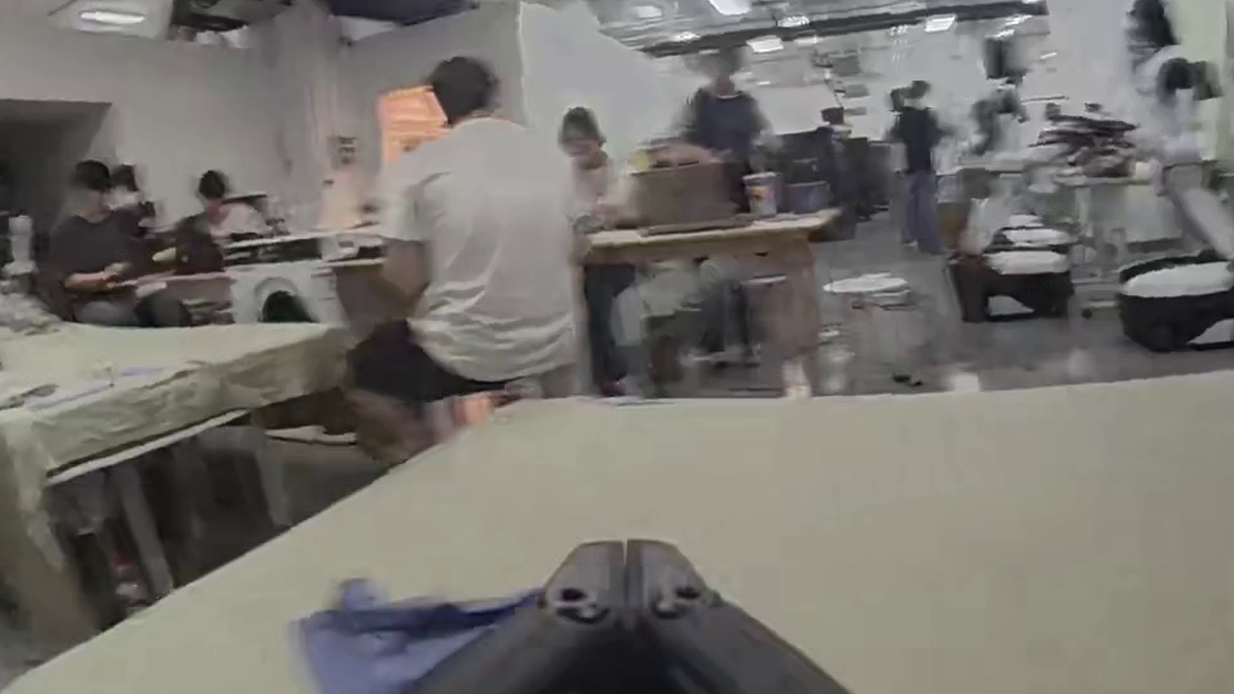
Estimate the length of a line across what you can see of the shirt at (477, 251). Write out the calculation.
True size: about 64.4 cm
Edge pixels: (474, 118), (481, 380)
Apparent size = sqrt((481 - 474)^2 + (380 - 118)^2) = 262 px
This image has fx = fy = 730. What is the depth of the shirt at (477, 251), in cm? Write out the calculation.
Distance from the camera = focal length * true size / apparent size = 730 * 64.4 / 262 = 179.4 cm
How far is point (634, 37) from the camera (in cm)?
903.0
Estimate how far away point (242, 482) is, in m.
2.12
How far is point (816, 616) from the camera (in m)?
0.61
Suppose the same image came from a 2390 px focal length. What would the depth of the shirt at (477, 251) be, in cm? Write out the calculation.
Distance from the camera = focal length * true size / apparent size = 2390 * 64.4 / 262 = 587.5 cm
